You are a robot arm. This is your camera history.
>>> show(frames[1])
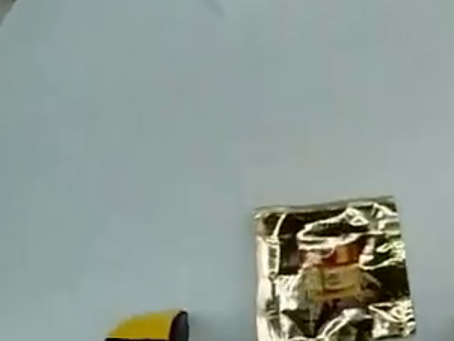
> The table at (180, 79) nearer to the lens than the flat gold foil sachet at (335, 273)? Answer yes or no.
No.
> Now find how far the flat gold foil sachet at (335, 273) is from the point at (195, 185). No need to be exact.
Around 81 millimeters.
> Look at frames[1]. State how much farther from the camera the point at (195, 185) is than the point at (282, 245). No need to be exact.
Around 28 millimeters.
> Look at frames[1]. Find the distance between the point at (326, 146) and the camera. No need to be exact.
Around 153 millimeters.
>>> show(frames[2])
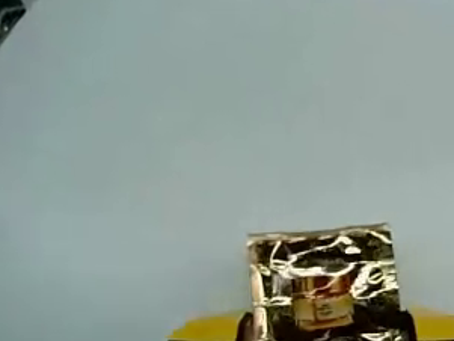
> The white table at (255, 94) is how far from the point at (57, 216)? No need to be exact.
Around 156 millimeters.
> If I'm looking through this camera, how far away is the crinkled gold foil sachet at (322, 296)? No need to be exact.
Around 120 millimeters.
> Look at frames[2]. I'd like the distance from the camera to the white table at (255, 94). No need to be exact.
Around 209 millimeters.
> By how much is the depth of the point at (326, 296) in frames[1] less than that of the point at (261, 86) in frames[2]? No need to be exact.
95 millimeters.
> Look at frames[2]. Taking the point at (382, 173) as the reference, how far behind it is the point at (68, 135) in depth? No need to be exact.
Around 61 millimeters.
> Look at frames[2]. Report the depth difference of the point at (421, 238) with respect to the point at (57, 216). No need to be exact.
Around -50 millimeters.
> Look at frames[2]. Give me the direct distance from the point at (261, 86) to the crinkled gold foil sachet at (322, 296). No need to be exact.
Around 144 millimeters.
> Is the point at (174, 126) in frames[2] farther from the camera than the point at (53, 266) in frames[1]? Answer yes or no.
Yes.
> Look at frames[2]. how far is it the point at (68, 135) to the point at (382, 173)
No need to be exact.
Around 222 millimeters.
